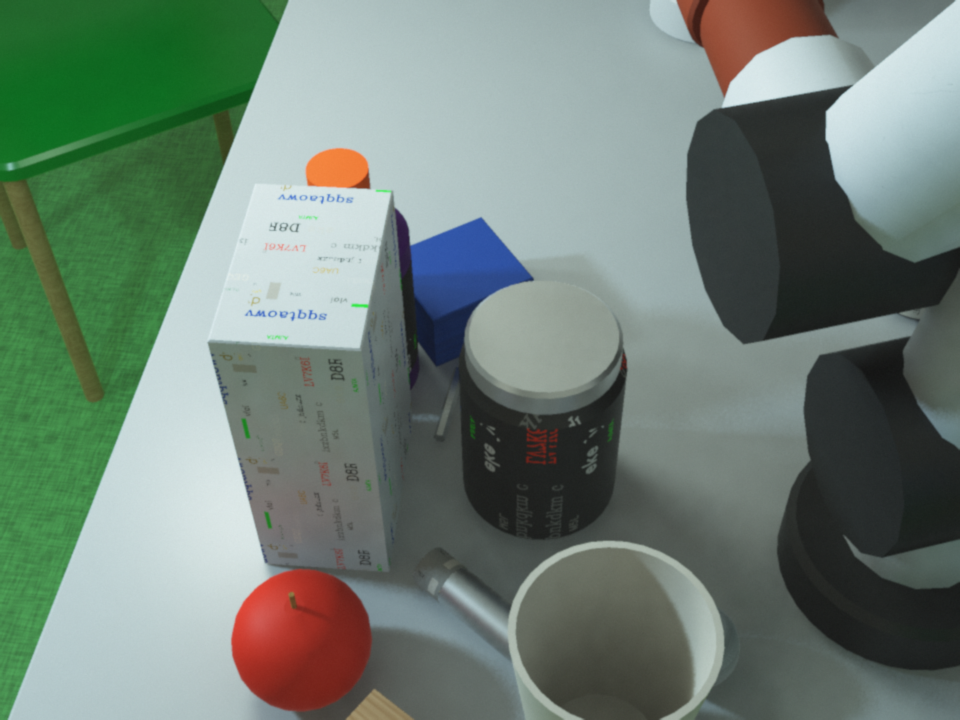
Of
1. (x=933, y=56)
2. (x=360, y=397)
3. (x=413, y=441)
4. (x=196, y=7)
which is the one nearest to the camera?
(x=933, y=56)

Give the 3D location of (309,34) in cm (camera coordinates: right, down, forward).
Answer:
(-12.3, -23.5, 93.2)

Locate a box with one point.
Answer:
(317, 373)

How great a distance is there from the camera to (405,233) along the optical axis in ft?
2.109

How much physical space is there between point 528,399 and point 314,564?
15.1 cm

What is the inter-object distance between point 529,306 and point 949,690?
10.26 inches

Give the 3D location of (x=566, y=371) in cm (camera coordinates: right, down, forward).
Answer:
(3.8, 0.5, 56.9)

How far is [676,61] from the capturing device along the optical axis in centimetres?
90.5

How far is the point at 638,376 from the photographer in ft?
2.350

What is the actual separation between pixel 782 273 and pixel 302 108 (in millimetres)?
507

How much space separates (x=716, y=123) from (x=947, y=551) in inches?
8.86

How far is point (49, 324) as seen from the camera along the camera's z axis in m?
2.033

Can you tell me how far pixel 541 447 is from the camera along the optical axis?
1.912 ft

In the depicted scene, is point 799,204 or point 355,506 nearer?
point 799,204

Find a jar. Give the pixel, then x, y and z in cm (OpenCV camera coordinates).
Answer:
(541,408), at (2.7, 2.1, 56.7)

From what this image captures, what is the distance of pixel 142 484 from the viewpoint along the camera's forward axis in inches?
26.48

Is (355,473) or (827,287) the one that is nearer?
(827,287)

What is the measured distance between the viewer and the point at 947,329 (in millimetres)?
475

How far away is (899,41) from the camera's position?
0.917 metres
